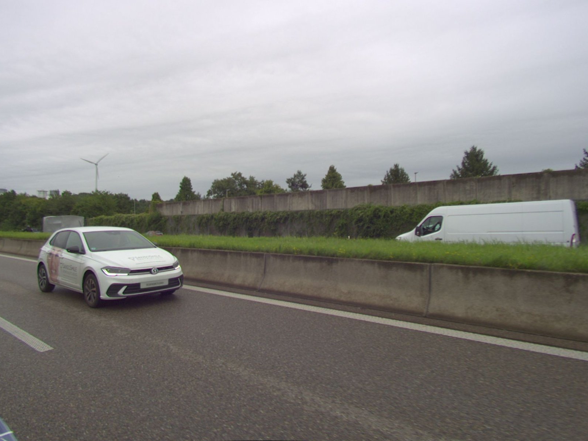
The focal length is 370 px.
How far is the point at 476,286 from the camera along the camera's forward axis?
559cm

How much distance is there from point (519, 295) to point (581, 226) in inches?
356

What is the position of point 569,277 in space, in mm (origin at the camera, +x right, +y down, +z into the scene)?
(3512, 704, 4983)

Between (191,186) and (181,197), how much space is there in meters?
2.95

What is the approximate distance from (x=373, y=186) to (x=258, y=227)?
15871 mm

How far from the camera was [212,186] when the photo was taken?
2938 inches

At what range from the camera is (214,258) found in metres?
9.04

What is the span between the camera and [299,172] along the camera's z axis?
65.0 meters

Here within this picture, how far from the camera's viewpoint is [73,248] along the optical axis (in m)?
8.68

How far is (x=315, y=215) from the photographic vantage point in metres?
41.6

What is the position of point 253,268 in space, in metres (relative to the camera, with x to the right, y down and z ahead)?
(-0.94, 1.07, 8.27)

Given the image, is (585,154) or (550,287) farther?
(585,154)

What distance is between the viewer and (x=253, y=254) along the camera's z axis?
27.3 feet

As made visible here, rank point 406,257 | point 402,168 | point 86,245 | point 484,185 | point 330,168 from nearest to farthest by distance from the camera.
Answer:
point 406,257
point 86,245
point 484,185
point 330,168
point 402,168

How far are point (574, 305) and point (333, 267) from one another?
11.5ft

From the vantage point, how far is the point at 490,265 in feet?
18.3

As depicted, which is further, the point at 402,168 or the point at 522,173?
the point at 402,168

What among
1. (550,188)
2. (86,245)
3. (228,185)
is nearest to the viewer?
(86,245)

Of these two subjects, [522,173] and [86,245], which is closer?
[86,245]

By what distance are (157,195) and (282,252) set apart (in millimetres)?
67657

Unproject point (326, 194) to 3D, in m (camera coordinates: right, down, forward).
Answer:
(3.65, -2.84, 41.71)

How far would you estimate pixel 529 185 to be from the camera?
30.5 m

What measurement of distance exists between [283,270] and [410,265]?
2.65m
